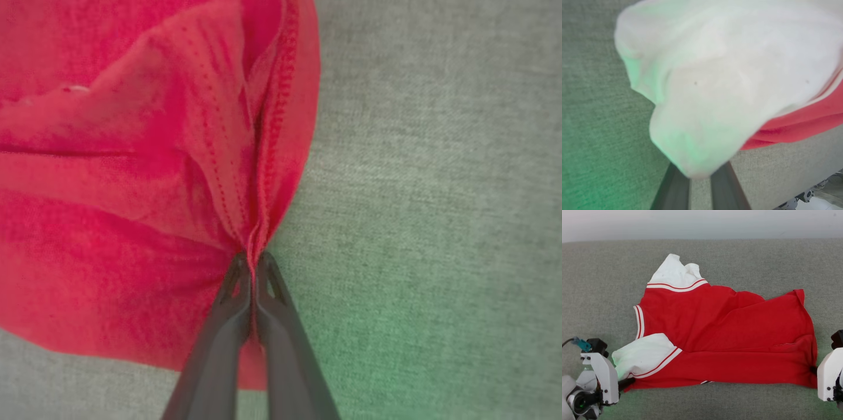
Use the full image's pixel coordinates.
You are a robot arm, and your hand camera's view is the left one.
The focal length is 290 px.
(1) Less than 20 cm between the lens and the garment at (109, 176)? (Y/N)
Solution: Y
(2) Tell me the distance between the camera and pixel (85, 135). Answer in centimetres. Roughly is fine. Digits only.
Solution: 9
(3) Determine the distance from pixel (3, 71) to the garment at (109, 176). Answer in centimetres. Roughly is fine. Digits only.
Solution: 6
(4) Give the depth of pixel (380, 399) relative to the camera. Answer in centimetres. Roughly is fine. Digits only.
Solution: 10
(5) Taking 4.4 cm as the threshold, is pixel (341, 271) beyond it from the camera? (Y/N)
Solution: Y
